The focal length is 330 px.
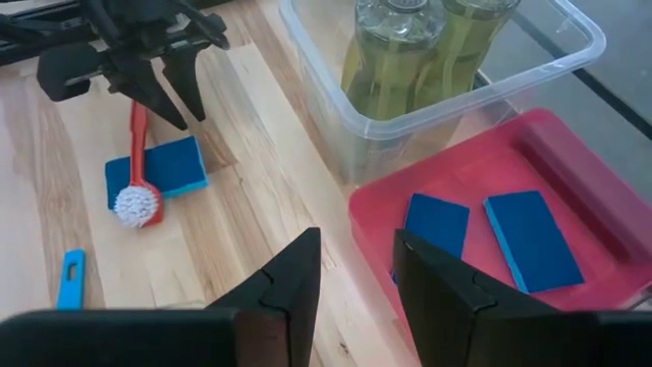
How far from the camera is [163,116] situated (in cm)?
36.5

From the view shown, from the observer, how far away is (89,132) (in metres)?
0.426

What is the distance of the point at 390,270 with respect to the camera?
0.349 m

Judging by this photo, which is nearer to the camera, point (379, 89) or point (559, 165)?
point (379, 89)

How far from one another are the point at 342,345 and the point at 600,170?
0.340m

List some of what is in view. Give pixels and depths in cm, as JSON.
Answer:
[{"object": "red brush", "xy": [138, 157], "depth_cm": 38.4}]

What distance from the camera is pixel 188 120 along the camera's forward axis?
436 mm

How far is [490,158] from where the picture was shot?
16.41 inches

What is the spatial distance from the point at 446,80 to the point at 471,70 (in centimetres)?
2.4

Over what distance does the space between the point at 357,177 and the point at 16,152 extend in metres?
0.427

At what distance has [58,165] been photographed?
404 millimetres

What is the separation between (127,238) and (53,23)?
366 millimetres

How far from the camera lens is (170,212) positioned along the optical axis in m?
0.378

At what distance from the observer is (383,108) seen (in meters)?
0.291

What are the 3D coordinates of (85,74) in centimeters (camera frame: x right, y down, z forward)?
(-22.3, -10.0, 30.0)

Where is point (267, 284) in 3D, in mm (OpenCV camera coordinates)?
(-13, 21, 68)

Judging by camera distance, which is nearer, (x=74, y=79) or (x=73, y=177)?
(x=74, y=79)

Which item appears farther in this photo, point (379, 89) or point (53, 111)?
point (53, 111)
